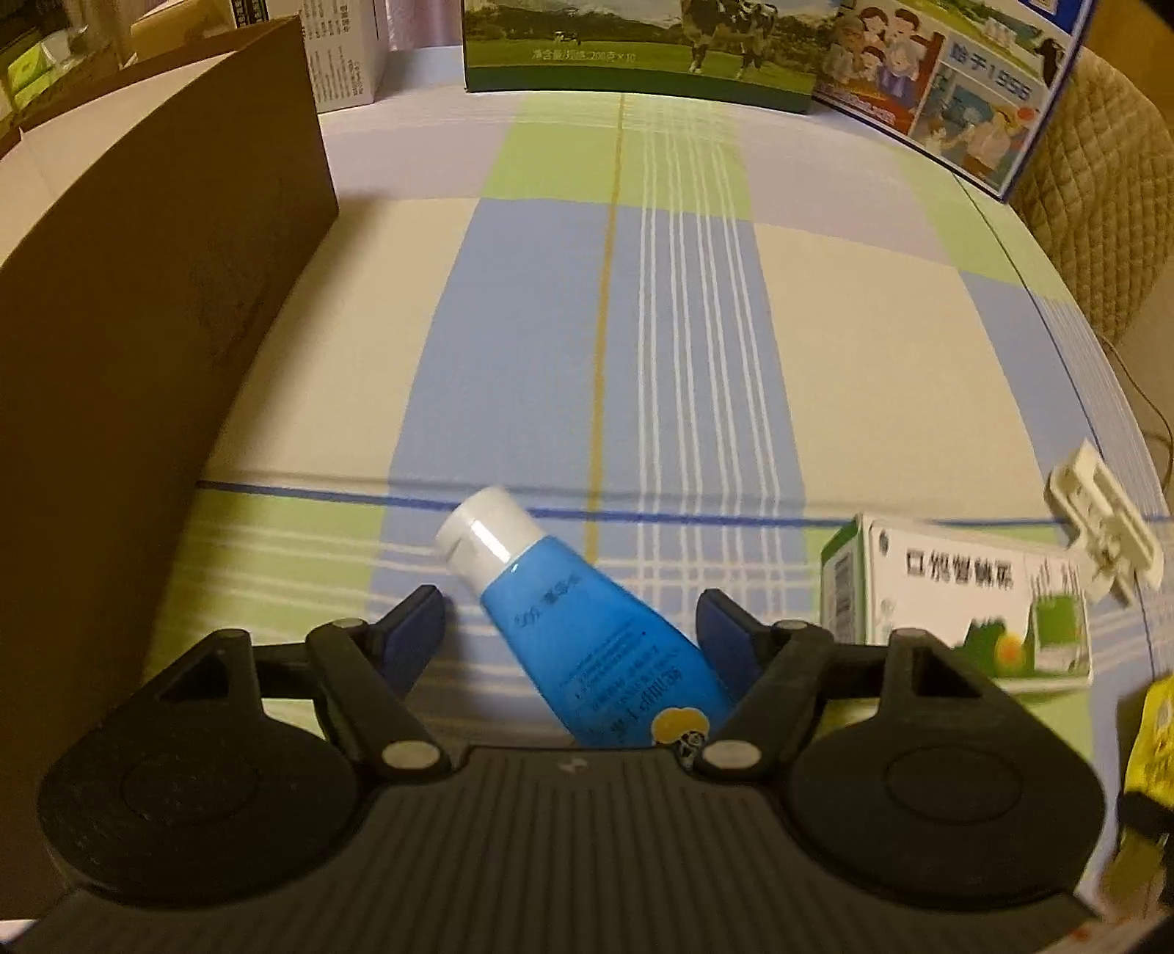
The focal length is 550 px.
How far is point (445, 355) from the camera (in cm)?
19.9
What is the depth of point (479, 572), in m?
0.14
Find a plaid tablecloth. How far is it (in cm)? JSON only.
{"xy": [660, 331], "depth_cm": 21.0}
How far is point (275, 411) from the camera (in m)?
0.18
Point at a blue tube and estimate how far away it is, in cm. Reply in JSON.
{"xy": [588, 645], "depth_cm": 13.3}
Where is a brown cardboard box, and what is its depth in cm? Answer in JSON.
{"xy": [147, 351], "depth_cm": 12.8}
